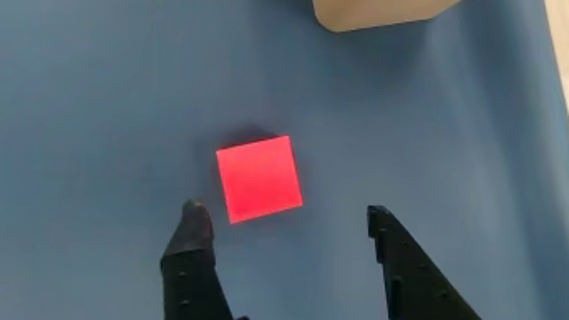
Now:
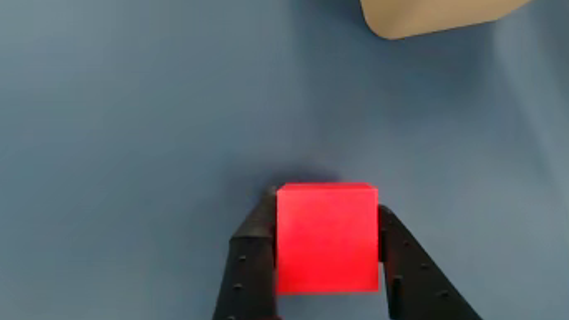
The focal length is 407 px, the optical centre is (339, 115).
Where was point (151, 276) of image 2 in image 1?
[127, 220]
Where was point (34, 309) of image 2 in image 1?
[30, 242]
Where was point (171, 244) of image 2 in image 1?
[144, 196]
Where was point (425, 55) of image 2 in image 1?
[367, 48]
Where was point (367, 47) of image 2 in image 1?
[317, 39]
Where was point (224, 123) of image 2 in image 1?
[191, 99]
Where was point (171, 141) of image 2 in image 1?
[145, 112]
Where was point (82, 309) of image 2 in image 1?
[69, 244]
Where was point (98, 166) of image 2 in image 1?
[83, 130]
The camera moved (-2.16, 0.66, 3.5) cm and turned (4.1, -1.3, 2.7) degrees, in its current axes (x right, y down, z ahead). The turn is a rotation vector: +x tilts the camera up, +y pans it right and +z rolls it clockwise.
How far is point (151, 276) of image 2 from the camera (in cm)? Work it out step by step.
Match in image 1: (127, 220)
Lens distortion: small
With the camera's turn undone = (127, 220) rotated by (-4.1, 1.3, -2.7) degrees = (140, 260)
Shift in y = 260 - 276 = -16 px
Pixels from centre = 260 - 115 = 145 px
Depth = (focal length * move down - pixels from centre * move ahead) / shift = (407 * 0.66 - 145 * 3.5) / (-16) = (268.62 - 507.5) / (-16) = -238.88 / (-16) = 14.9 cm
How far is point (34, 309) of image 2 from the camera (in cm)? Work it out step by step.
Match in image 1: (30, 242)
Lens distortion: small
With the camera's turn undone = (30, 242) rotated by (-4.1, 1.3, -2.7) degrees = (43, 287)
Shift in y = 287 - 309 = -22 px
Pixels from centre = 287 - 115 = 172 px
Depth = (focal length * move down - pixels from centre * move ahead) / shift = (407 * 0.66 - 172 * 3.5) / (-22) = (268.62 - 602) / (-22) = -333.38 / (-22) = 15.2 cm
